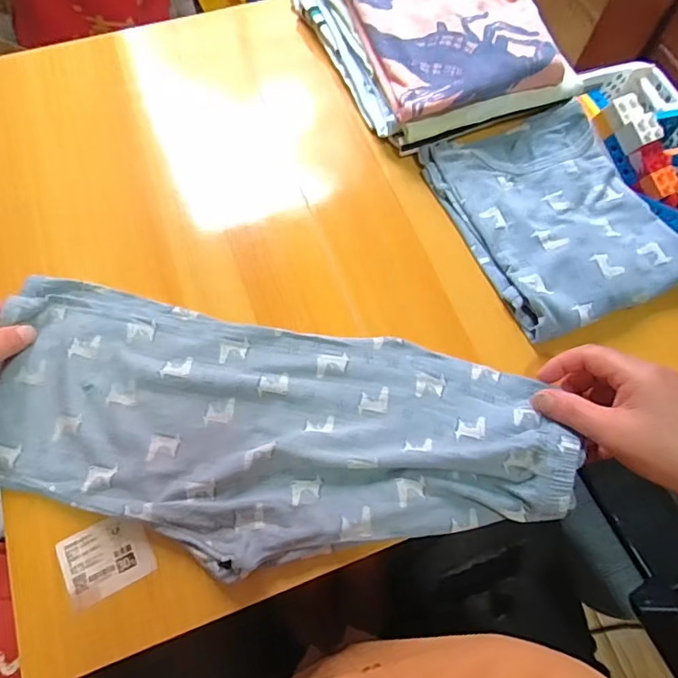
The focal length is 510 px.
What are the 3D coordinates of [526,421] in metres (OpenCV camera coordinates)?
(0.142, 0.062, 0.386)

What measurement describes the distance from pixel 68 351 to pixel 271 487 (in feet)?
0.653

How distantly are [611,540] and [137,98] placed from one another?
27.57 inches

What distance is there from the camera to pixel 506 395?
40.8cm

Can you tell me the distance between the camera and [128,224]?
0.474m

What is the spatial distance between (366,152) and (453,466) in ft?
1.038

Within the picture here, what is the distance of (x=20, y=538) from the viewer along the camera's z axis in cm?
37.0

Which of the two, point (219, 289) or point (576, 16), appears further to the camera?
point (576, 16)

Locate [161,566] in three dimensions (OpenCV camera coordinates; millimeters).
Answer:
(-125, 159, 363)

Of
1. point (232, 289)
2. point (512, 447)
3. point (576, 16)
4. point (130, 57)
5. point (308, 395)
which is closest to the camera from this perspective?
point (512, 447)

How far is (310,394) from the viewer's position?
40.7 cm

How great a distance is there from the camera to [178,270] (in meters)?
0.454

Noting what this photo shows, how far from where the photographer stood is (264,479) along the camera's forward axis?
0.385 metres

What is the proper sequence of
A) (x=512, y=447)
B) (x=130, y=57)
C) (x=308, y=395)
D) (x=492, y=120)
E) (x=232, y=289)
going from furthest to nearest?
(x=130, y=57) > (x=492, y=120) > (x=232, y=289) > (x=308, y=395) > (x=512, y=447)

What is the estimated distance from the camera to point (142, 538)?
1.216 feet

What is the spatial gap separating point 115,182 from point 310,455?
32.9 centimetres

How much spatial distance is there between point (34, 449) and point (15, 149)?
308 mm

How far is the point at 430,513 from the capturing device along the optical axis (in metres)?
0.368

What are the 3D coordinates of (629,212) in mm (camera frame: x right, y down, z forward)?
(272, -119, 470)

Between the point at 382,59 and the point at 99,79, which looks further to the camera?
the point at 99,79

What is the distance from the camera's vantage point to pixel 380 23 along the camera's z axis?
49.5cm

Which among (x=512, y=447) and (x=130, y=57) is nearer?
(x=512, y=447)
